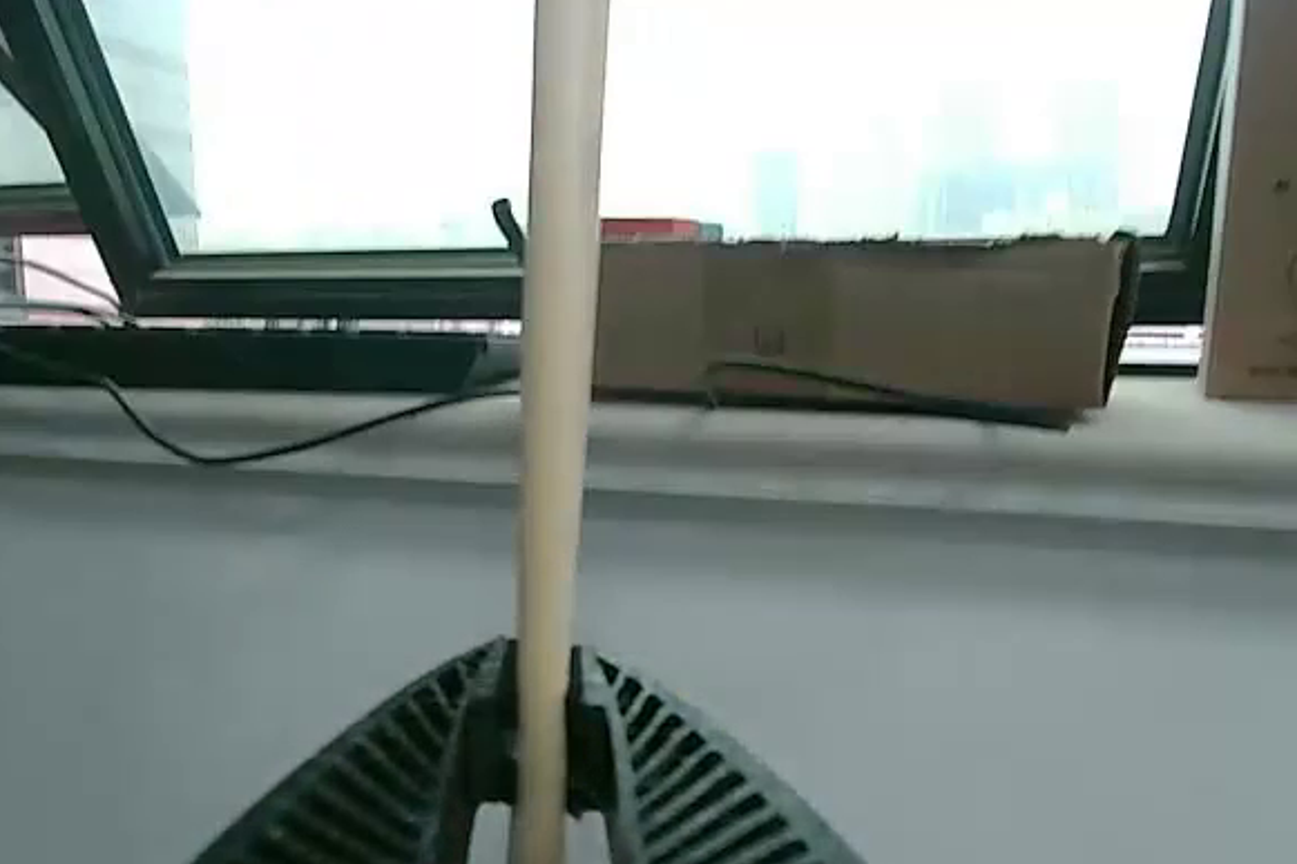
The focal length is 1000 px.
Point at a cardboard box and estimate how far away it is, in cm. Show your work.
Location: (1001, 322)
Opposite edges: (865, 245), (866, 381)
Span in pixels = √((866 - 865)² + (381 - 245)²) = 136 px
True span ≈ 4.2 cm
Distance = focal length · true span / span in pixels = 1000 · 4.2 / 136 = 30.9 cm
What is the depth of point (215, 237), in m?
0.879
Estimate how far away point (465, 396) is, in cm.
36.5
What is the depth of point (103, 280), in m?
0.915
